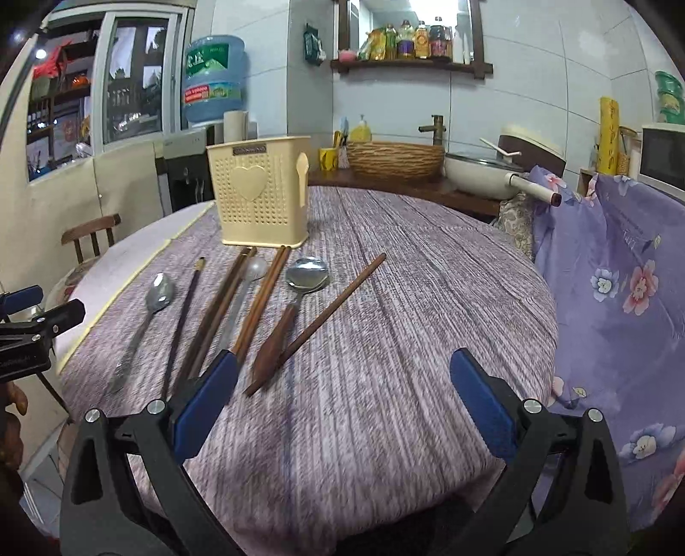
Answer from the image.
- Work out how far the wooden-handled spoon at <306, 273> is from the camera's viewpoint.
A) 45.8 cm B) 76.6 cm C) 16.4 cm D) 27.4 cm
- D) 27.4 cm
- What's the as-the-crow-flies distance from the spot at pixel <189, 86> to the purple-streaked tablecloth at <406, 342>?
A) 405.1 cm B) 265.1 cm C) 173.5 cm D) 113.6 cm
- D) 113.6 cm
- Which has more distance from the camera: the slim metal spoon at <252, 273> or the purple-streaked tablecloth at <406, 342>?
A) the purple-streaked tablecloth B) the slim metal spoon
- B) the slim metal spoon
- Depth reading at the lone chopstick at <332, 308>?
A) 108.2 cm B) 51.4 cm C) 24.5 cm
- C) 24.5 cm
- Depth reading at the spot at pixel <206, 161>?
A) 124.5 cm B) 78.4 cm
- B) 78.4 cm
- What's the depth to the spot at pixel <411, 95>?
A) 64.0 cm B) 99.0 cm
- B) 99.0 cm
